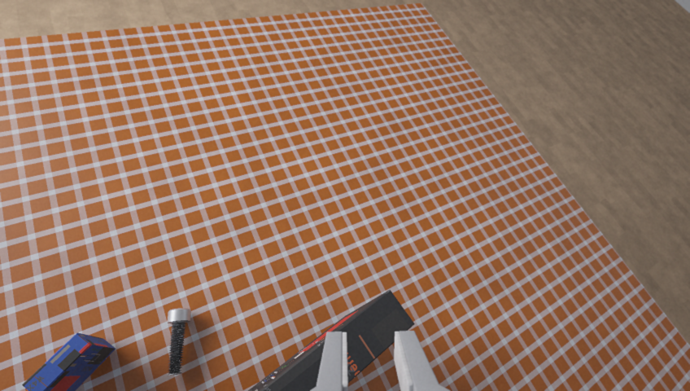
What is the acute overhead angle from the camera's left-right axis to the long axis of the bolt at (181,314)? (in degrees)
83
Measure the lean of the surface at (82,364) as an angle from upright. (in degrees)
0
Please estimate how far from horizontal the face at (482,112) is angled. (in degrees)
0
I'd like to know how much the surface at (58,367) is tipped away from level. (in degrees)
0
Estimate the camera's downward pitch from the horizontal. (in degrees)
59
